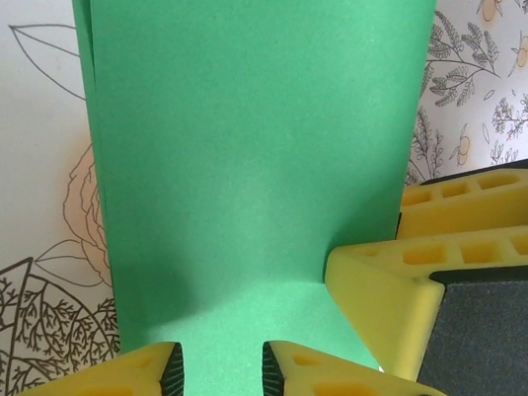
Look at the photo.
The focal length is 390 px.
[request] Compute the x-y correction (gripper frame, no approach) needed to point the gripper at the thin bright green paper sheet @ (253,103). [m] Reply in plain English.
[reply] Approximately 0.007 m to the right and 0.056 m up.
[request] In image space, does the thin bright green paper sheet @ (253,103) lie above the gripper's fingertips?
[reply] Yes.
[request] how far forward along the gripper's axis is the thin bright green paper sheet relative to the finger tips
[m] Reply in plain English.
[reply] About 0.027 m, forward only.
